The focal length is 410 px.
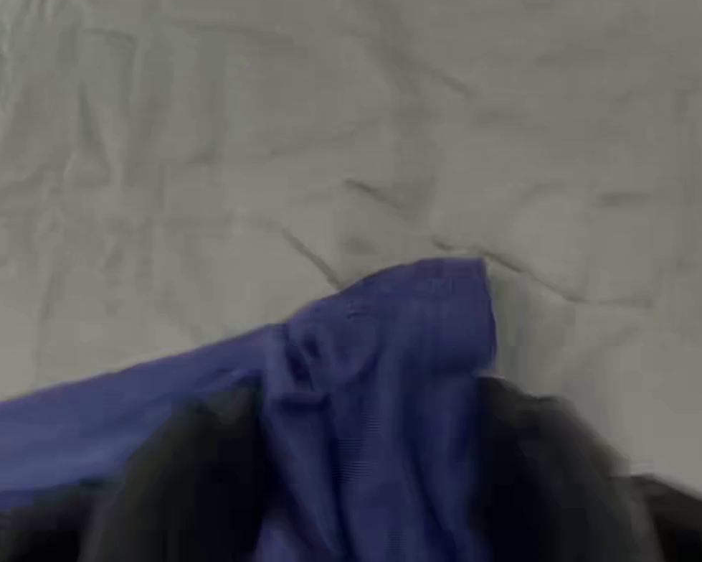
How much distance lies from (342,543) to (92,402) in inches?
3.42

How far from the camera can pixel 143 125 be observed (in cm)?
12.9

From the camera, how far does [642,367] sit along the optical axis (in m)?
0.107

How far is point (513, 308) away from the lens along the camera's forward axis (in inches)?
4.45

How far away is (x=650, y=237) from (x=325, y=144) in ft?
0.373

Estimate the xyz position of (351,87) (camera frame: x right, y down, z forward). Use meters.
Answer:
(-0.001, -0.064, 0.124)

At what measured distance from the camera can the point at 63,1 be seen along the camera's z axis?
0.143 metres

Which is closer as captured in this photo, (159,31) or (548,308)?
(548,308)

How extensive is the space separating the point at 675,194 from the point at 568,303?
2.42 inches

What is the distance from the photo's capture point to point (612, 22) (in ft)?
0.398

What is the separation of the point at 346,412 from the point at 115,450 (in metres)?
0.074

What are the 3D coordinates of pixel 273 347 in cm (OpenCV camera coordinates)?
(-2.0, 1.8, 10.5)

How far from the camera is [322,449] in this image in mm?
97

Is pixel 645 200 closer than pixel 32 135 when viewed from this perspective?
Yes

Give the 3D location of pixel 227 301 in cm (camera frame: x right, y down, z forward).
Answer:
(-3.7, 0.7, 11.9)

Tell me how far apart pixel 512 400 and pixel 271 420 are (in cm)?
5.9

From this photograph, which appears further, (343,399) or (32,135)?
(32,135)

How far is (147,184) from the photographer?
0.126 metres

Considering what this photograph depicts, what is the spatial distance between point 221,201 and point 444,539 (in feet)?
0.379

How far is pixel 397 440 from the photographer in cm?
9.6

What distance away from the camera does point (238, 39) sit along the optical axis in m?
0.130
